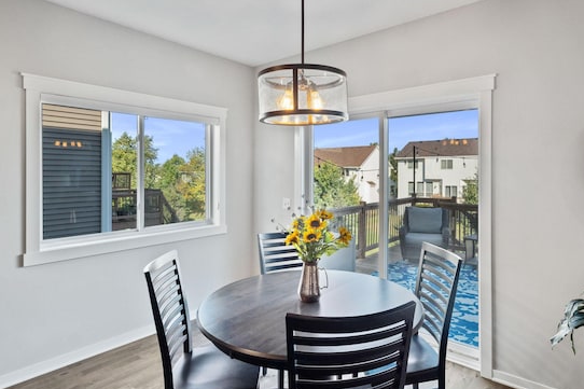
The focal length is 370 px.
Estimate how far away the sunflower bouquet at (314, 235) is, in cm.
193.3
